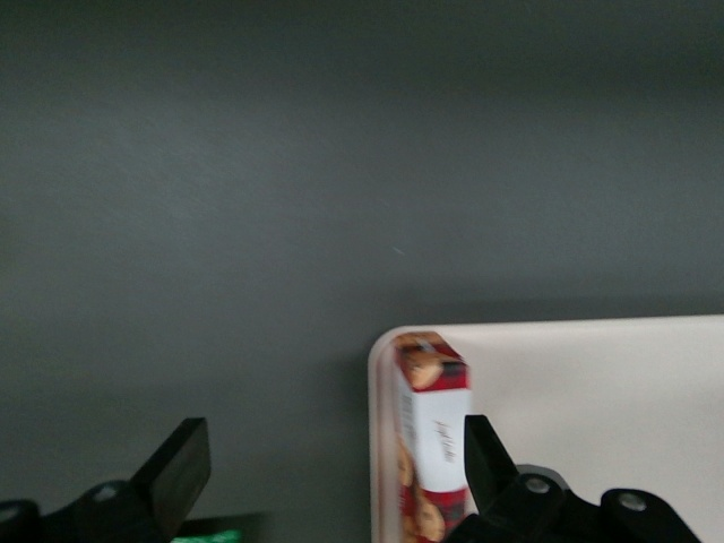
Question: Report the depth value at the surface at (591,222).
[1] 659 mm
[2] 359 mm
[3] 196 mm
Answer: [2] 359 mm

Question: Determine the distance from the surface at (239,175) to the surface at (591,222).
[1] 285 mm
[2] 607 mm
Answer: [1] 285 mm

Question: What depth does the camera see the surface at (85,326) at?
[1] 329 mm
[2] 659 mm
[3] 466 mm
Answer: [1] 329 mm

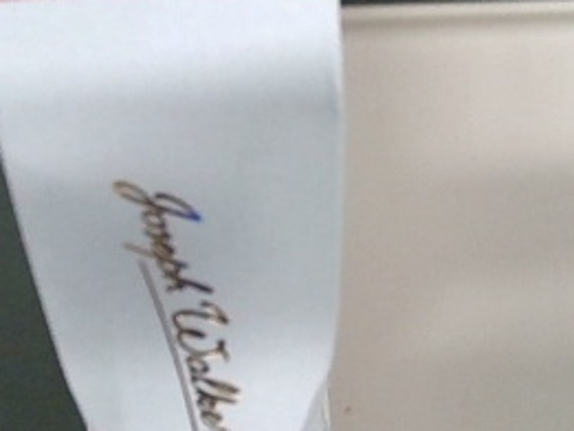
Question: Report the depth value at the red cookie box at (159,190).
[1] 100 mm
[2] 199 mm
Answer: [1] 100 mm

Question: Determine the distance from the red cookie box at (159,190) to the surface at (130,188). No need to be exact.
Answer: 3 mm

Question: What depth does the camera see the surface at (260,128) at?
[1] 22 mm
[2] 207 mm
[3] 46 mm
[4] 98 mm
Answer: [4] 98 mm

